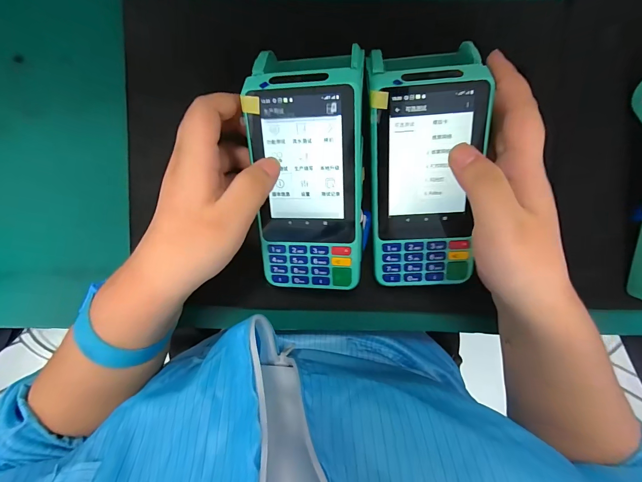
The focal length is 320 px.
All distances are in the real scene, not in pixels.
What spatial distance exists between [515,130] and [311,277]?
160 millimetres

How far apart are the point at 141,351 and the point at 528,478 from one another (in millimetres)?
233

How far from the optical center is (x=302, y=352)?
29.5 centimetres

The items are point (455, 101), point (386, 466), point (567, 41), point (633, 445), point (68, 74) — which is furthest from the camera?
point (68, 74)

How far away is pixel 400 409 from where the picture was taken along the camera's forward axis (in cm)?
17.7

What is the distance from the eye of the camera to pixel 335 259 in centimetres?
23.3

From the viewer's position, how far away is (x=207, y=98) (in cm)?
19.5

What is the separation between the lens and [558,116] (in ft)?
0.872

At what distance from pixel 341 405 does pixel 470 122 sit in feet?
0.609

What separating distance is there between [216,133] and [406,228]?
0.462 ft

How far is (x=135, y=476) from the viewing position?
16.0cm

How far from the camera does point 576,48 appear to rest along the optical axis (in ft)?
0.837

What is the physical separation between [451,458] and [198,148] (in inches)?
8.28

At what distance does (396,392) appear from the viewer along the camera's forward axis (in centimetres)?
18.8

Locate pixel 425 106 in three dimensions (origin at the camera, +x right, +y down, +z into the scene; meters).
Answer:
(0.065, -0.084, 0.201)

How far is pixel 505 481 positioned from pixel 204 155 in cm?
22.3

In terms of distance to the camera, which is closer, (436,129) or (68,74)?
(436,129)

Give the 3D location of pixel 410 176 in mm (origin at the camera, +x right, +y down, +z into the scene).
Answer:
(61, -44, 219)

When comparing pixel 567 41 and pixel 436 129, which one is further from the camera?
pixel 567 41

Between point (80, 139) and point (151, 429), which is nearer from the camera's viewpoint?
point (151, 429)

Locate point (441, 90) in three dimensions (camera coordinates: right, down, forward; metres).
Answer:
(0.074, -0.092, 0.198)

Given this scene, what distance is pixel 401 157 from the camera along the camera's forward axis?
0.705 ft

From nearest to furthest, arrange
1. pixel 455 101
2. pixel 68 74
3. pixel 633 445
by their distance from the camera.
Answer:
pixel 455 101
pixel 633 445
pixel 68 74
